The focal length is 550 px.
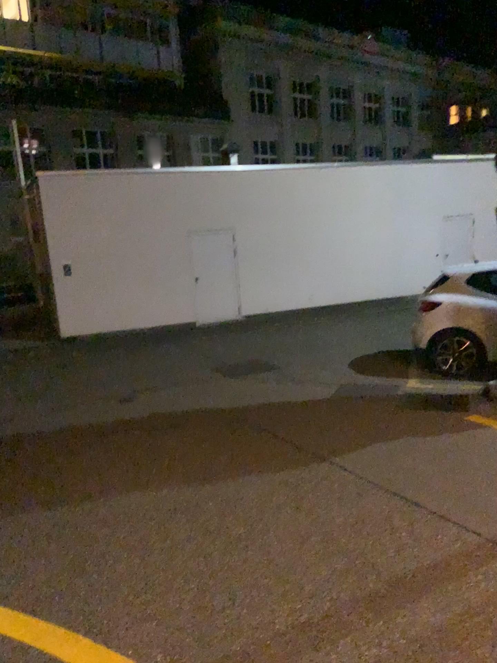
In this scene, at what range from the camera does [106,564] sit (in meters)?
3.28

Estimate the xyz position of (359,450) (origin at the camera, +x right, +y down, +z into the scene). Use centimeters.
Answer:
(94, 106, 464)

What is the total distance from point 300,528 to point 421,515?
781mm

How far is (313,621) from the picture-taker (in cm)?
266

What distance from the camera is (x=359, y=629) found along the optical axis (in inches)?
102

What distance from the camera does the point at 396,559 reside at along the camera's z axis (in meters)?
3.07

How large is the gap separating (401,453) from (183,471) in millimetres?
1787

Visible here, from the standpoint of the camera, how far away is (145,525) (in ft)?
12.1

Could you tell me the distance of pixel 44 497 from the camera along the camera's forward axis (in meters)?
4.24

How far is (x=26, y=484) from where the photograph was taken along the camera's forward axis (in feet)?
14.8

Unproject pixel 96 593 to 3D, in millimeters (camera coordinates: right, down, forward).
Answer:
(-828, 1467, 3018)

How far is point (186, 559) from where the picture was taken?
3254mm

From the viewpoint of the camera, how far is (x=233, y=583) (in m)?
3.00

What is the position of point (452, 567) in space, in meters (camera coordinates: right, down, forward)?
(1.10, 1.30, 2.96)
